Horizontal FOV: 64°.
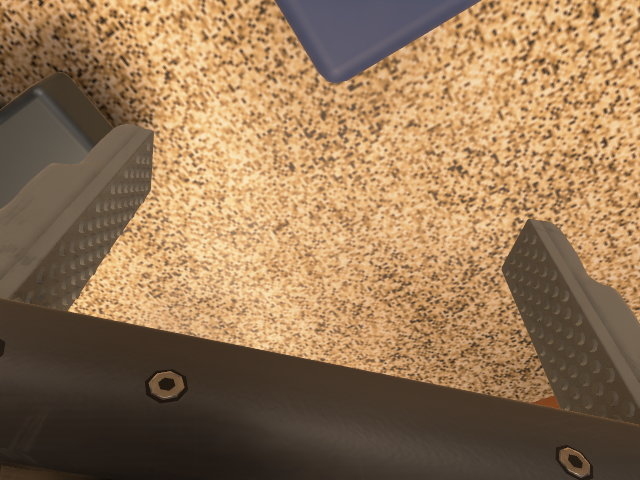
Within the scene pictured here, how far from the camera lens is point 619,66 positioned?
0.337m

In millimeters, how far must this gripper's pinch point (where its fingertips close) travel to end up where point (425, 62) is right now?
228

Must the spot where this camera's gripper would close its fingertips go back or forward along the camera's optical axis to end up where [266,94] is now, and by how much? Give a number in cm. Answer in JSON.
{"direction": "forward", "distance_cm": 20.6}

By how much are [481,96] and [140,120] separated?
0.245m

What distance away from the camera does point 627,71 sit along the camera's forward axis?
0.339 meters

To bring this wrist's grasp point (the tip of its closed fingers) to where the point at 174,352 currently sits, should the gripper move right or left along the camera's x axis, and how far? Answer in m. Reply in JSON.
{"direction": "left", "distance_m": 0.024}

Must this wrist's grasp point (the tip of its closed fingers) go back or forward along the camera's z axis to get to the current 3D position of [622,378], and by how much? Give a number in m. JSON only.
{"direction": "back", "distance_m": 0.052}

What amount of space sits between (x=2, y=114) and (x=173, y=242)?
0.523 ft

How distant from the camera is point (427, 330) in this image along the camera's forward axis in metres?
0.473

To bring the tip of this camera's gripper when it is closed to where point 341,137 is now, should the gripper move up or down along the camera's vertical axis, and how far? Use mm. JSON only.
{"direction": "up", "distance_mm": 64}

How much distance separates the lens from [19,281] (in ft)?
0.276

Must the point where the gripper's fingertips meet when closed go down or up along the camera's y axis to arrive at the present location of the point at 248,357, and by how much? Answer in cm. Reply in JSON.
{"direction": "down", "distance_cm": 2.6}

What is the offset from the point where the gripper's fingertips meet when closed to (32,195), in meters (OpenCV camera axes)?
(-0.064, 0.002, -0.049)

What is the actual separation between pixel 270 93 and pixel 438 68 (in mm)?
116

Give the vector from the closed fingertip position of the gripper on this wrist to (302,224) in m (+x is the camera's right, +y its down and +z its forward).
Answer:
(-0.020, -0.002, 0.264)

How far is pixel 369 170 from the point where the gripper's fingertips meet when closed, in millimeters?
240

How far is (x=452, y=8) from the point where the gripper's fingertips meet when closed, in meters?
0.145

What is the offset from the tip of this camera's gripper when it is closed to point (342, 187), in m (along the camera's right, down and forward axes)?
(0.012, -0.030, 0.244)

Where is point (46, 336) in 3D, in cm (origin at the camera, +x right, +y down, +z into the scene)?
(-3.2, 1.1, 6.0)

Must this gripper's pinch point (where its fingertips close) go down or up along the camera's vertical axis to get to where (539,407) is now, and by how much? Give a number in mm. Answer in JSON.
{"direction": "down", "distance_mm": 34}
